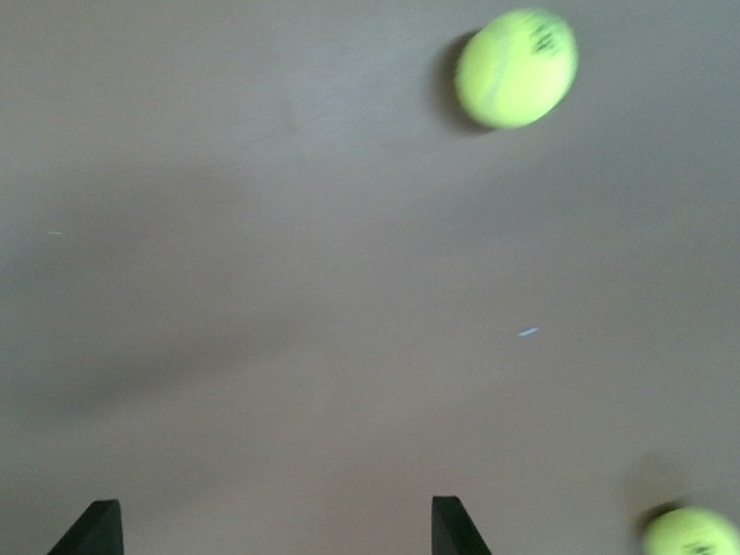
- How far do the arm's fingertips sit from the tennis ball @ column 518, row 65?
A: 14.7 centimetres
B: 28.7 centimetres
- B
